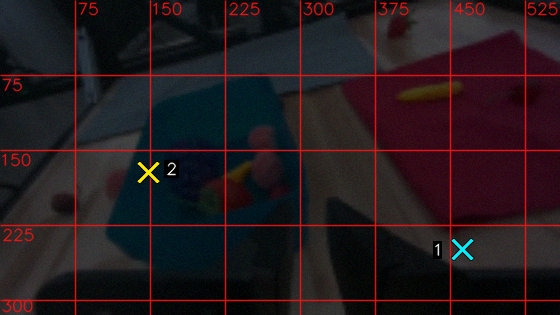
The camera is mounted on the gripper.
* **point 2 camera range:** 9.4 inches
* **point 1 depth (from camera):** 7.2 inches
